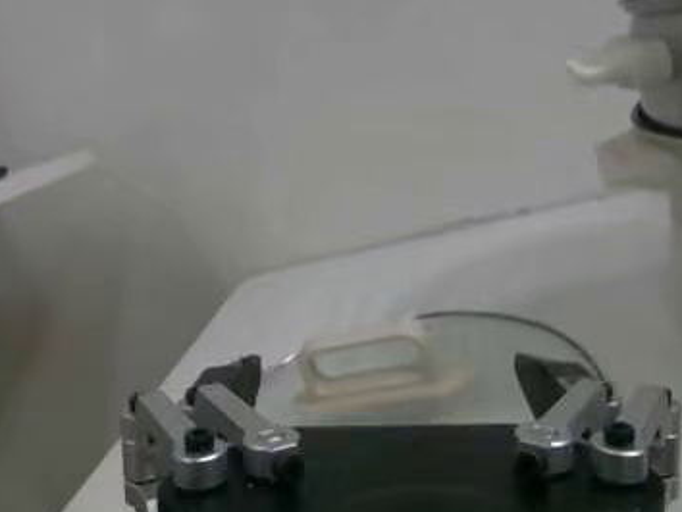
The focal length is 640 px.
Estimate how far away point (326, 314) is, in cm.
61.4
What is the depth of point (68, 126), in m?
0.79
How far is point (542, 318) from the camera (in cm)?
49.5
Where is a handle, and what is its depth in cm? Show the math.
Pixel: (630, 62)
Edge pixels: (567, 63), (673, 63)
Apparent size = 673 - 567 = 106 px
Actual size ≈ 5.8 cm
Distance = focal length * actual size / apparent size = 640 * 5.8 / 106 = 35.0 cm
